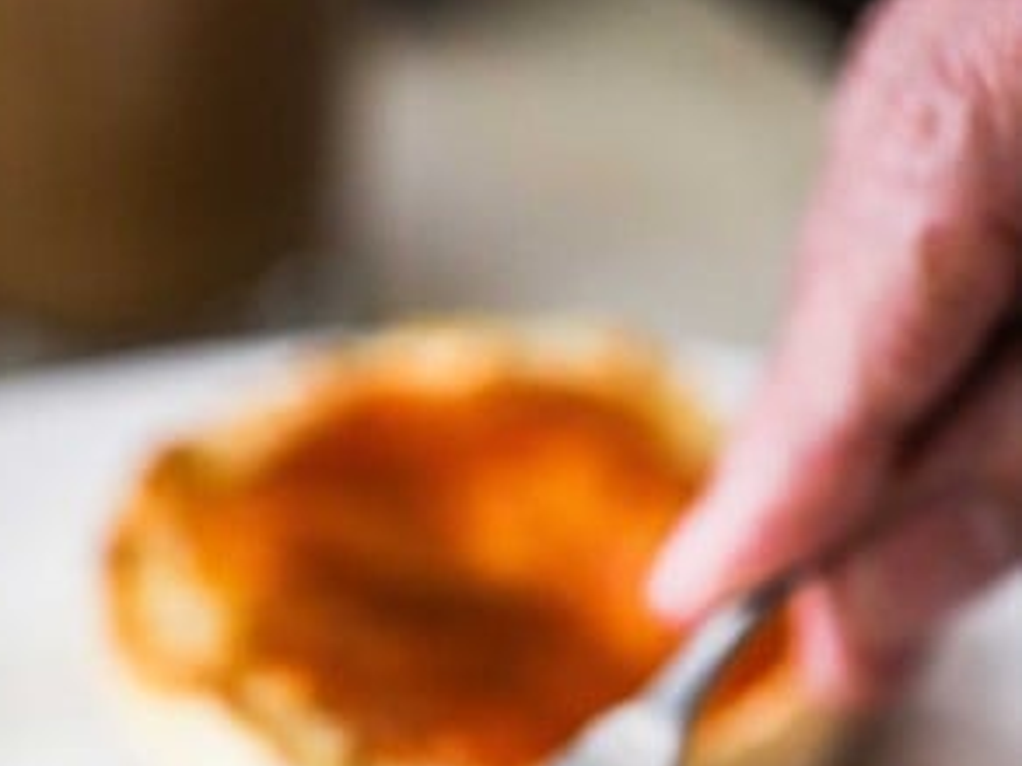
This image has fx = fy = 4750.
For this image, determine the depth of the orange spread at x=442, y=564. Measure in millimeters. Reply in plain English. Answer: Estimated at 625 millimetres.
